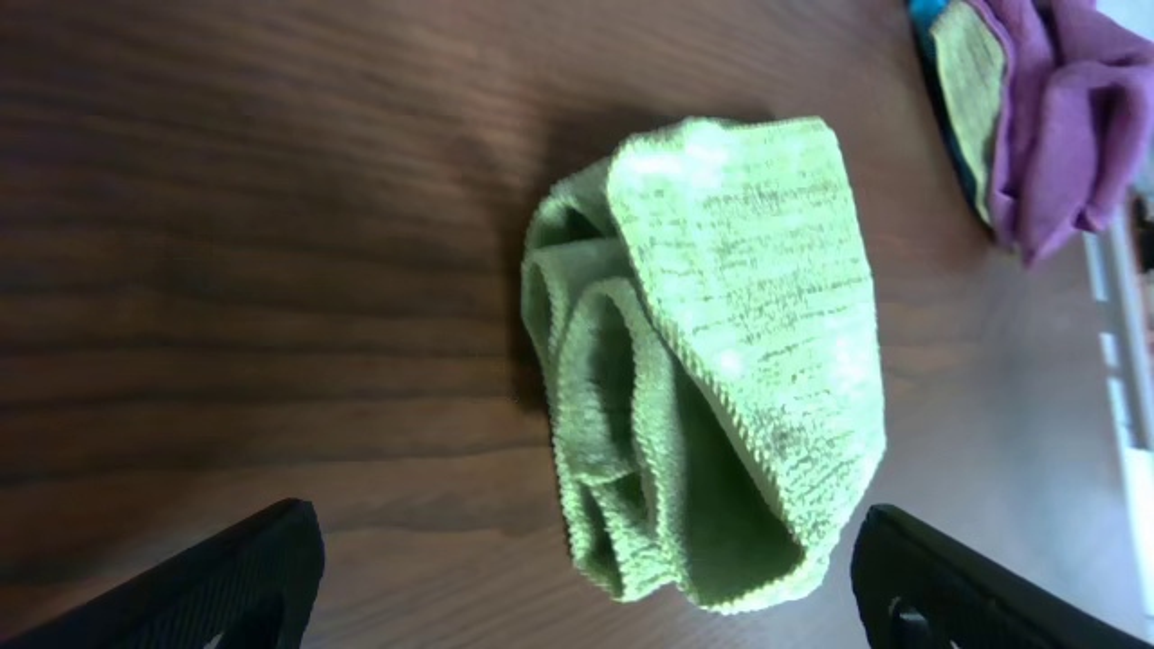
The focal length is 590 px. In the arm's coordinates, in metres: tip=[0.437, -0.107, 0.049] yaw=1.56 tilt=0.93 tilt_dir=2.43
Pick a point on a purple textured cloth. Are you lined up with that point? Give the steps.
Purple textured cloth: pixel (1075, 119)
Spot straight below the gripper: (417, 503)
Offset right in the picture: about 0.391 m
Offset up in the picture: about 0.218 m
Picture right, in the arm's axes = (cos(yaw), sin(yaw)) = (cos(1.56), sin(1.56)) = (0.011, 1.000)
Picture up, in the arm's axes = (-sin(yaw), cos(yaw)) = (-1.000, 0.011)
Move = offset right * picture right + offset up * picture up = 0.391 * (0.011, 1.000) + 0.218 * (-1.000, 0.011) = (-0.214, 0.393) m
New position = tip + move = (0.437, -0.107) + (-0.214, 0.393) = (0.223, 0.286) m
Length of the move = sqrt((-0.214)^2 + 0.393^2) = 0.447 m
Lined up (within 0.02 m)? 0.447 >= 0.02, so no
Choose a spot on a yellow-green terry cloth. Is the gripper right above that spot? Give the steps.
Yellow-green terry cloth: pixel (698, 285)
Spot straight below the gripper: (417, 503)
Offset right in the picture: about 0.058 m
Offset up in the picture: about 0.056 m
Picture right, in the arm's axes = (cos(yaw), sin(yaw)) = (cos(1.56), sin(1.56)) = (0.011, 1.000)
Picture up, in the arm's axes = (-sin(yaw), cos(yaw)) = (-1.000, 0.011)
Move = offset right * picture right + offset up * picture up = 0.058 * (0.011, 1.000) + 0.056 * (-1.000, 0.011) = (-0.055, 0.059) m
New position = tip + move = (0.437, -0.107) + (-0.055, 0.059) = (0.382, -0.048) m
Length of the move = sqrt((-0.055)^2 + 0.059^2) = 0.081 m
Lined up (within 0.02 m)? 0.081 >= 0.02, so no
